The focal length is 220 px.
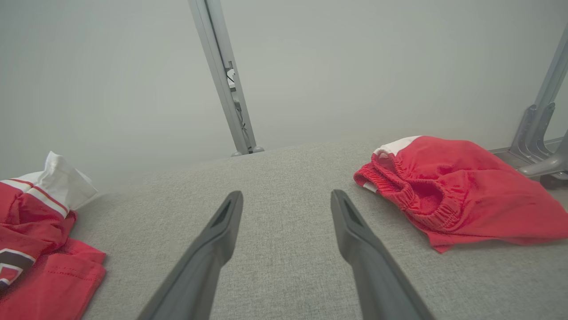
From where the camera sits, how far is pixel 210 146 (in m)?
0.711

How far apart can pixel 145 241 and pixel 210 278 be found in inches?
9.02

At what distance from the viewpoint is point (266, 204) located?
0.271 meters

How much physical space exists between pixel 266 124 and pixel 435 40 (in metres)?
0.529

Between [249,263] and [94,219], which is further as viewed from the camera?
[94,219]

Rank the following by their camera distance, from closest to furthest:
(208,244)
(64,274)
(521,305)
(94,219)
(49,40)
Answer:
(208,244) < (521,305) < (64,274) < (94,219) < (49,40)

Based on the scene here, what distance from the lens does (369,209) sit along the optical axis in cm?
23.9

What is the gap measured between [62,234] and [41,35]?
61.0cm

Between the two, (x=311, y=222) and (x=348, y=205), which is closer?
(x=348, y=205)

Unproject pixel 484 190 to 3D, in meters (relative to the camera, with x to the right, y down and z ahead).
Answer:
(0.172, 0.011, 0.182)

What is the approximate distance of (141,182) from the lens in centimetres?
39.2

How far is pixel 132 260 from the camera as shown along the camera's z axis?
22.7 cm

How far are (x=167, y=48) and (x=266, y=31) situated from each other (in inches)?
10.09

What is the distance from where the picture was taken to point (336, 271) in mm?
186

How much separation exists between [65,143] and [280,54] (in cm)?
71.4

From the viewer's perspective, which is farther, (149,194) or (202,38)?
(202,38)

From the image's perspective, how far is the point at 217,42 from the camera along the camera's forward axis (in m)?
0.567

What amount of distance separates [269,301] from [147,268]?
0.131 m

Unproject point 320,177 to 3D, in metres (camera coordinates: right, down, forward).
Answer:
(0.051, -0.002, 0.306)

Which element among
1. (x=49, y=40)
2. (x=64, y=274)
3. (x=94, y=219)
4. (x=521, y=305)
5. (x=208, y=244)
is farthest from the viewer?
(x=49, y=40)

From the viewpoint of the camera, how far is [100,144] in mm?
677

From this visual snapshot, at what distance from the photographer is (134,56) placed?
55.6 cm

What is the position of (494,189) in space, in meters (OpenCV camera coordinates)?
(0.179, 0.009, 0.181)
